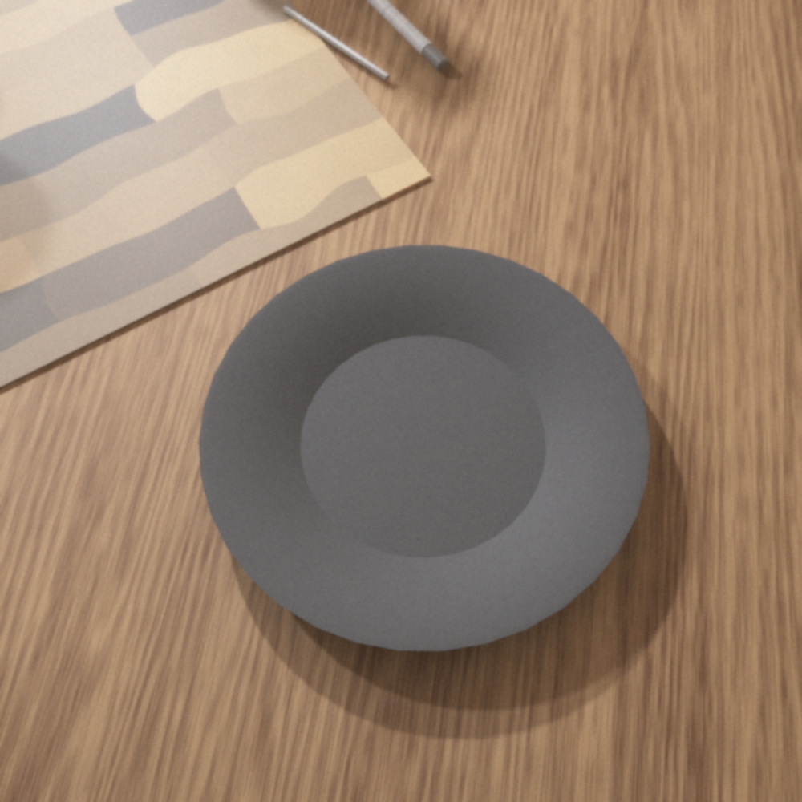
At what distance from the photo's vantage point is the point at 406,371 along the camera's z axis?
0.378 m

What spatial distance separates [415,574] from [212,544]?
77 mm

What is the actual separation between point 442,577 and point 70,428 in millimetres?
158

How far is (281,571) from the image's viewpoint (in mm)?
331

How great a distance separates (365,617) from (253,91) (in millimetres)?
263

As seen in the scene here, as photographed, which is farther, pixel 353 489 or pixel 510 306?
pixel 510 306

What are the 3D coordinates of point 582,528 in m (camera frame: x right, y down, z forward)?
(0.064, 0.045, 0.336)

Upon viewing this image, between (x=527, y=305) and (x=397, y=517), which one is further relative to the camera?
(x=527, y=305)

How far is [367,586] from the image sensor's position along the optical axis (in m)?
0.331

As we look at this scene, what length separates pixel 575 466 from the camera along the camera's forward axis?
0.351 m

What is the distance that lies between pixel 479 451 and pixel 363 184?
141 mm

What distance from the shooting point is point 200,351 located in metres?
0.390

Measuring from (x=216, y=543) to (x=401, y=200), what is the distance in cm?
17.3

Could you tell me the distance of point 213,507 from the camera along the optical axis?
13.41 inches

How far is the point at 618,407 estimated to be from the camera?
0.356 m

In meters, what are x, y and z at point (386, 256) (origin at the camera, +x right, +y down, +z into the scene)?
(-0.006, -0.059, 0.390)

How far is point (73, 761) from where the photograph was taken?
1.042 feet

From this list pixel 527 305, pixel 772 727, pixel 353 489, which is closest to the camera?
pixel 772 727

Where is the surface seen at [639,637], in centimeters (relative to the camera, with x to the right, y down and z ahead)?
(8.3, 8.2, 33.1)

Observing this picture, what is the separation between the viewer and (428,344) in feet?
1.259

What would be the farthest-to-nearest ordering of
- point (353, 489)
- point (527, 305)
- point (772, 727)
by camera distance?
point (527, 305) → point (353, 489) → point (772, 727)

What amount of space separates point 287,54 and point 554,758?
34.0cm

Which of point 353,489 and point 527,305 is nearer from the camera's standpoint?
point 353,489
